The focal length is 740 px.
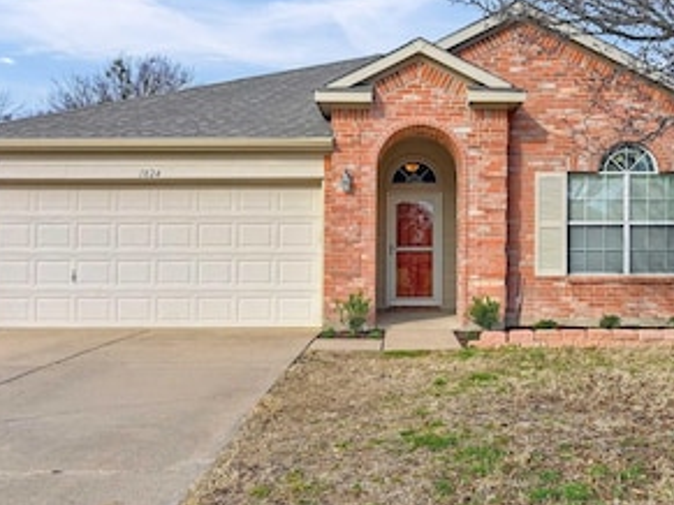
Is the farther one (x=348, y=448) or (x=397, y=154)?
(x=397, y=154)

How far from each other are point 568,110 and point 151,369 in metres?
7.40

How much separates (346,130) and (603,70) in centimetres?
413

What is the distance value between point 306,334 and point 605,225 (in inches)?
197

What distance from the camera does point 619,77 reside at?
1122 cm

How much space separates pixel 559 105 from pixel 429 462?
842 centimetres

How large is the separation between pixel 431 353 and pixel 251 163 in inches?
185

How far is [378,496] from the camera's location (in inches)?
158

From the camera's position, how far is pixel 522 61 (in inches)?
463

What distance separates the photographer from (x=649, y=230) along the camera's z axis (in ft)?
37.0

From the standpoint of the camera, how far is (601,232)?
11.4 m

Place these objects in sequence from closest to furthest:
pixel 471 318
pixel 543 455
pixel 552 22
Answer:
1. pixel 543 455
2. pixel 552 22
3. pixel 471 318

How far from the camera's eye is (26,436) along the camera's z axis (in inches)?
229

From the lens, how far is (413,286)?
545 inches

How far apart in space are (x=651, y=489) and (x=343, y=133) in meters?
8.30

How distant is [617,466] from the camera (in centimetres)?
427

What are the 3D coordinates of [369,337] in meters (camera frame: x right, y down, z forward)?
(0.50, 1.22, 10.58)

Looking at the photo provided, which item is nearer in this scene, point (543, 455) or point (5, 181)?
point (543, 455)

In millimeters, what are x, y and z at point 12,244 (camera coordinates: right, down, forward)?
(-5190, -114, 12673)

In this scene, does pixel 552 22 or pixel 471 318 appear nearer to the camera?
pixel 552 22

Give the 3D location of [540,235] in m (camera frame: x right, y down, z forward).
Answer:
(3.24, -0.27, 11.41)

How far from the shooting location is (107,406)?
6.71 meters

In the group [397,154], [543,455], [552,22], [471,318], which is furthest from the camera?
[397,154]
